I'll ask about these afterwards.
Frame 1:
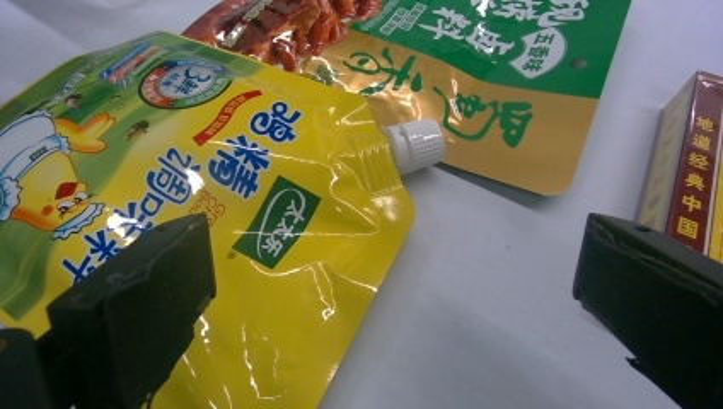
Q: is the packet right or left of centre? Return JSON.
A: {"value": "left"}
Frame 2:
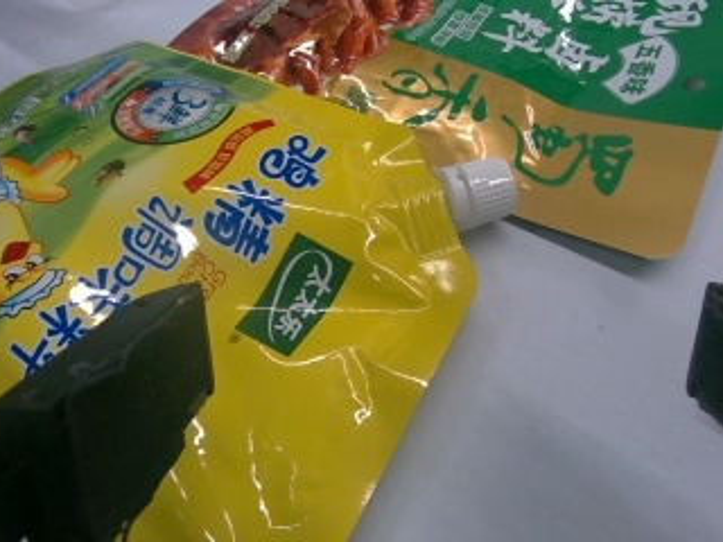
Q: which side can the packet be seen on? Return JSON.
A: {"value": "left"}
